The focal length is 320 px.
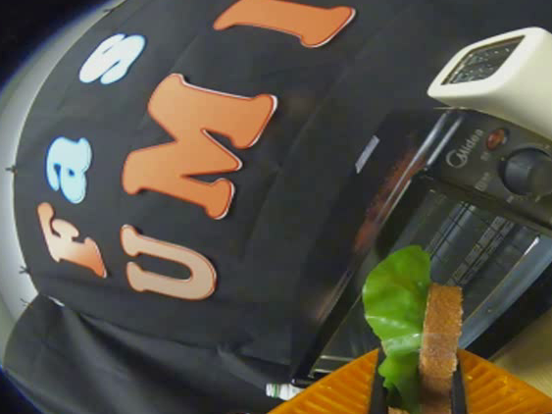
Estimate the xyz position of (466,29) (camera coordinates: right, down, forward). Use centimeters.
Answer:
(32.2, -43.7, 48.1)

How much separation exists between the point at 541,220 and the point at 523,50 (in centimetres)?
17.2

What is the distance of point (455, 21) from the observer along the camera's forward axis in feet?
1.57

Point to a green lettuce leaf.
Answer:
(396, 299)

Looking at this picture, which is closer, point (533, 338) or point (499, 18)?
point (533, 338)

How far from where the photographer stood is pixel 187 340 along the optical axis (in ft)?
3.14

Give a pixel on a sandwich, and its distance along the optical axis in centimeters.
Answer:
(437, 339), 10.3 centimeters

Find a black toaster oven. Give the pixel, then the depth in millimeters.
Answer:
(488, 212), 175 millimeters

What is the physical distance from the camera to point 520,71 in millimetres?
185

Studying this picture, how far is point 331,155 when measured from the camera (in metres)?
0.66

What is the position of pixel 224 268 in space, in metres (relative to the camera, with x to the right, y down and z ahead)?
(-0.143, 0.171, 0.821)

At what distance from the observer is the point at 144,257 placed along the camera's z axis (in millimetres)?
840

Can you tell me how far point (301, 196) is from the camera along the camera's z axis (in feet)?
2.32

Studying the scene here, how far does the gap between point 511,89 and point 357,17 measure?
0.46 meters

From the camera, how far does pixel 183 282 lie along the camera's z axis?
85.7 cm

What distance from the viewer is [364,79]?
1.894 ft

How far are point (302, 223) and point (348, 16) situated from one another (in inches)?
20.54

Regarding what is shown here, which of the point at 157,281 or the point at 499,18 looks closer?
the point at 499,18

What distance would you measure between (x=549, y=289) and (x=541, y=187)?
12.0 cm

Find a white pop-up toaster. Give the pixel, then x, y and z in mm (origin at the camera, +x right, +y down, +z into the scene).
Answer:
(537, 86), at (197, -128, 184)
